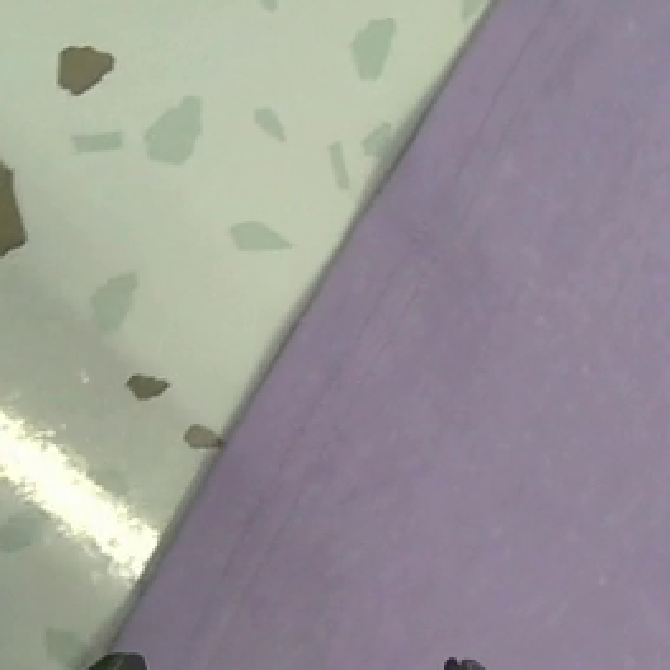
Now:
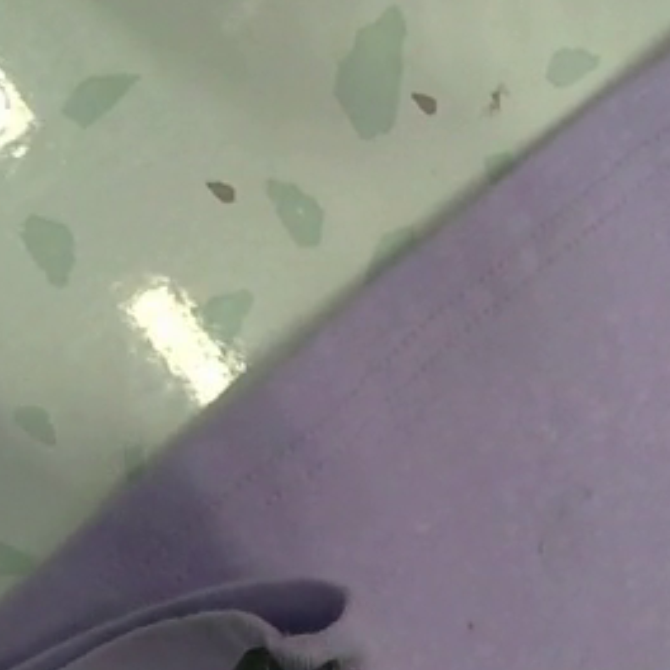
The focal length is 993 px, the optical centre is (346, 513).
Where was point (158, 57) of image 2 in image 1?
out of view
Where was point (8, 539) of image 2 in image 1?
[262, 218]
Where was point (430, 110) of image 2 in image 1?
out of view
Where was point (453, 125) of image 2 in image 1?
out of view
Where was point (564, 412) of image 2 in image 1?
[595, 115]
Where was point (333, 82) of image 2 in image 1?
out of view
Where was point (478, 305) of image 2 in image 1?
[531, 31]
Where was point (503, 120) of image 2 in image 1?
out of view
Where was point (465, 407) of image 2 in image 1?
[536, 110]
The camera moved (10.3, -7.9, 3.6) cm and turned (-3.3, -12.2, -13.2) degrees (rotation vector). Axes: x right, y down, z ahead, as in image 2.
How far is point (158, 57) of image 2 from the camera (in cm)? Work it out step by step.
In image 1: out of view, so can't triangulate
Depth by eye ≈ 16.5 cm
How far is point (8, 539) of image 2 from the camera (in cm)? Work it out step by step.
In image 1: (262, 218)
Lens distortion: small
With the camera's turn undone = (262, 218) rotated by (3.3, 12.2, 13.2) degrees = (552, 164)
Parallax in x = 552 - 8 = 544 px
Pixels from centre = 552 - 346 = 206 px
Depth = (focal length · move right - pixels from centre · move ahead) / parallax = (993 · 10.3 - 206 · 3.6) / 544 = (10227.9 - 741.6) / 544 = 9486.3 / 544 = 17.4 cm
